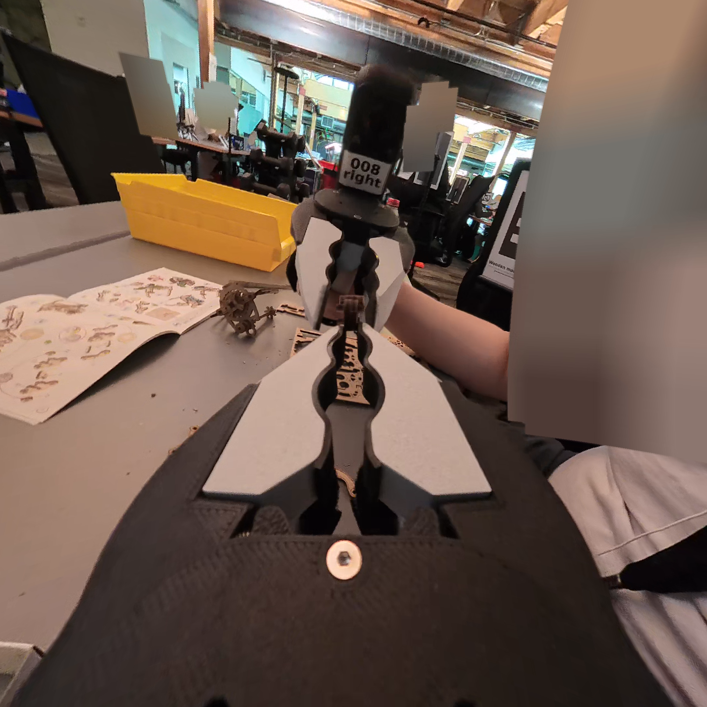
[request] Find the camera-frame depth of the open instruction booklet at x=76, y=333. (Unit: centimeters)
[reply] 27.3
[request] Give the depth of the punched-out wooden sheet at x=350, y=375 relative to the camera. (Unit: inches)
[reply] 13.2
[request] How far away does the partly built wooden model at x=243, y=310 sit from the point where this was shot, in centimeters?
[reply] 35.1
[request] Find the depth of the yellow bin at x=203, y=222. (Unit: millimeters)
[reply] 518
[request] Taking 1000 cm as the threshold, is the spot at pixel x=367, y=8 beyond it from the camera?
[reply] No
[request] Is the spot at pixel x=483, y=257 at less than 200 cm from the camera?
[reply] Yes
